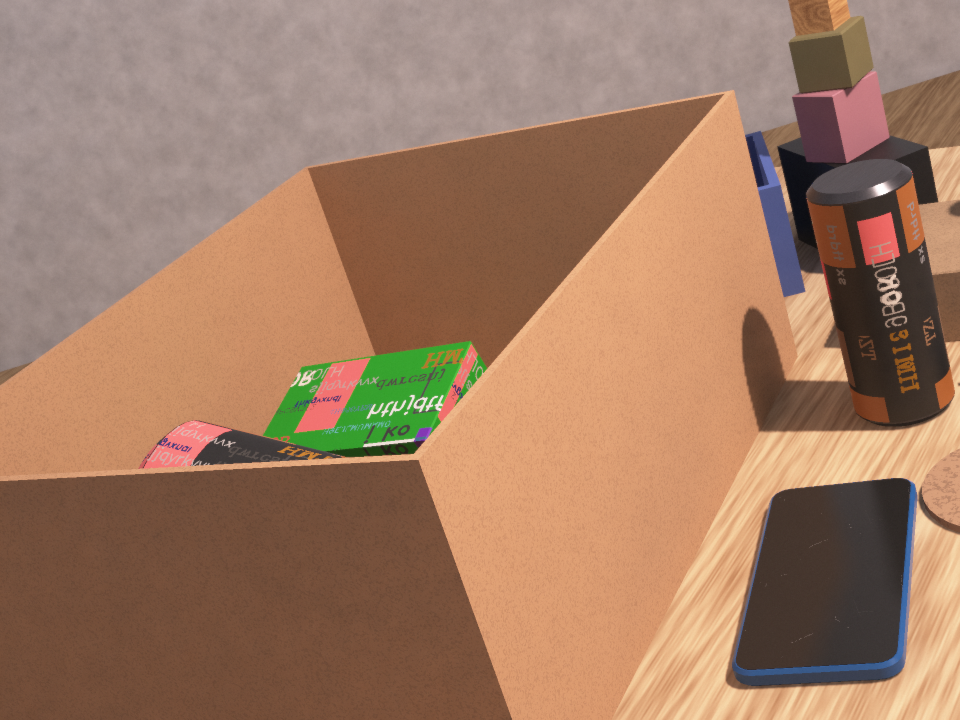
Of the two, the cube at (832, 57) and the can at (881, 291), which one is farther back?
cube
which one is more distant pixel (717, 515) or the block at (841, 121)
block at (841, 121)
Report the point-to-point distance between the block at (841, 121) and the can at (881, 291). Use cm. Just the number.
23.9
